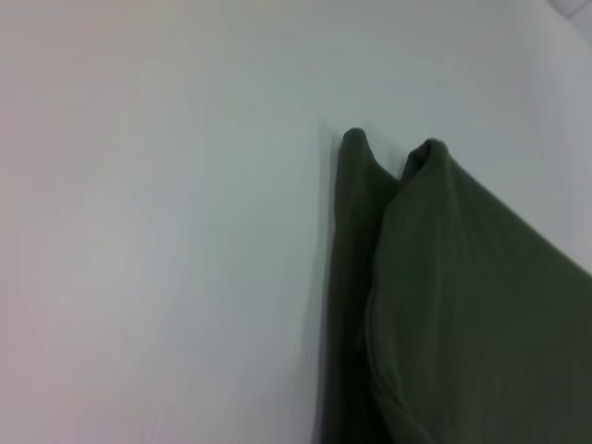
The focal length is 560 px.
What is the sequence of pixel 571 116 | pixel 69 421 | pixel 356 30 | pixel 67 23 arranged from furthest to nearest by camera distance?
pixel 571 116 > pixel 356 30 > pixel 67 23 > pixel 69 421

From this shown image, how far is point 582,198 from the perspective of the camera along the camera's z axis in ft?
1.791

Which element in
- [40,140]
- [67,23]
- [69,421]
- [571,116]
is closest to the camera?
[69,421]

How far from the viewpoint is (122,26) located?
249mm

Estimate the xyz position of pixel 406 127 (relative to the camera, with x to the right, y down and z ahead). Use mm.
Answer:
(78, -66, 378)

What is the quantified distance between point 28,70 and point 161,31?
0.076m

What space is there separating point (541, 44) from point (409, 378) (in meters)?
0.645

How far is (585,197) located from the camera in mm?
554

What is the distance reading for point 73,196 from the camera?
192 millimetres

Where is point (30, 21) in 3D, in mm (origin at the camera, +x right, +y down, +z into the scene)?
(-99, -79, 218)

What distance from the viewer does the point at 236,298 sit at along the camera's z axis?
0.215 m

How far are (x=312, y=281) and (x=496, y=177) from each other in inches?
9.74

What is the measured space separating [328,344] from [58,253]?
4.45 inches

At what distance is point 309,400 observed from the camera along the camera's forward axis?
214 millimetres

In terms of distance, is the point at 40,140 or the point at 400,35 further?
the point at 400,35

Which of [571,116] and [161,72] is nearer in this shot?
[161,72]

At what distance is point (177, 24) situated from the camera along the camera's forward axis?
0.899ft

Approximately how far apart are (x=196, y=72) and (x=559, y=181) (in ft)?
1.285

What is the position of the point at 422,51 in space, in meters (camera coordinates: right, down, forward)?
(0.107, -0.142, 0.462)

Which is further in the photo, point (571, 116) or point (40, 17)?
point (571, 116)

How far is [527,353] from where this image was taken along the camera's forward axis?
1.038ft

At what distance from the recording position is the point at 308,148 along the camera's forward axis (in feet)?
0.966

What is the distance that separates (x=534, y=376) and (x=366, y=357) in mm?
130
